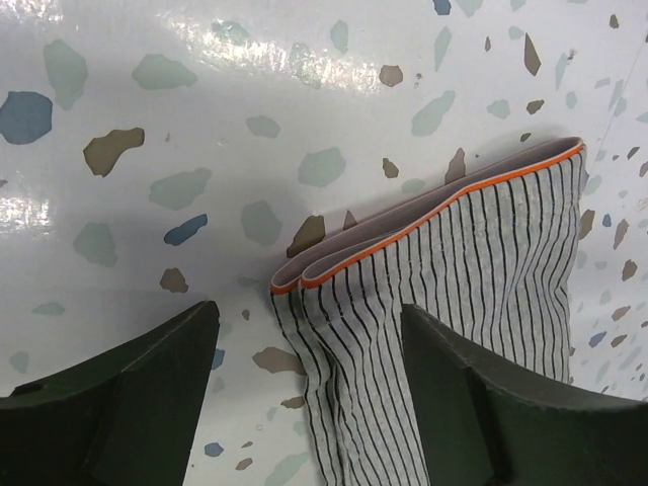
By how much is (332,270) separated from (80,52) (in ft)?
0.33

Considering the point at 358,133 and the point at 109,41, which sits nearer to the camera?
the point at 109,41

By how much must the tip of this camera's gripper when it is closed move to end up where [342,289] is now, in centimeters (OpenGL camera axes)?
(1.3, 0.8, -0.3)

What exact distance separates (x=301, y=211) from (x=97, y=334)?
84 mm

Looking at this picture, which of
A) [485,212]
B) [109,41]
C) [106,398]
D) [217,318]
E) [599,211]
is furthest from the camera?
[599,211]

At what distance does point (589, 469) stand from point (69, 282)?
0.14 metres

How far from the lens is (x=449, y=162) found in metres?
0.17

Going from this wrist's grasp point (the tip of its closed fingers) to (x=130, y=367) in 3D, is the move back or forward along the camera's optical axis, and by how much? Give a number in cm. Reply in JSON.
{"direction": "back", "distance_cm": 6.4}

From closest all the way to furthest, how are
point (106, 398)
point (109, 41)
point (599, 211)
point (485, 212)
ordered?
point (106, 398) < point (109, 41) < point (485, 212) < point (599, 211)

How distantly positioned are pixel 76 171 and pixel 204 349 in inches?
2.63

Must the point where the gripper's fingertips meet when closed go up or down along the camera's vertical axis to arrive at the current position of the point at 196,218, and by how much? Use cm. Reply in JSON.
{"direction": "up", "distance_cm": 3.4}

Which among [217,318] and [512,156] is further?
[512,156]

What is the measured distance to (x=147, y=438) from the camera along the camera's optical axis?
0.289 feet

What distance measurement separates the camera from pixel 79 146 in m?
0.11

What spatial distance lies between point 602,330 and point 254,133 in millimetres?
295

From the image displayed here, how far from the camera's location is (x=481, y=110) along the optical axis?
0.555 ft

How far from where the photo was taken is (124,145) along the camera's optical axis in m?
0.12

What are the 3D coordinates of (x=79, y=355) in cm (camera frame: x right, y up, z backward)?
(-8.8, -3.8, -13.7)

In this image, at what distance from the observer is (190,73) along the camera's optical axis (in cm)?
11.9

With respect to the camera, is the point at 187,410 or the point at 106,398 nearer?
the point at 106,398

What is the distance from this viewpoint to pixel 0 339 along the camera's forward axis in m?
0.12

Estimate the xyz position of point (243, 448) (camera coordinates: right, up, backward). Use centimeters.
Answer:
(-4.1, -9.5, -18.5)

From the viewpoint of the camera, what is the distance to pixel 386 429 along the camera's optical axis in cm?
21.2

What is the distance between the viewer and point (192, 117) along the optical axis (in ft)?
0.41

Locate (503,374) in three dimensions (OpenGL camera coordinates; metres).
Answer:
(0.036, -0.027, -0.082)

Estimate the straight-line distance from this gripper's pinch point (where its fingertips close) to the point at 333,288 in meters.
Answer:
0.01
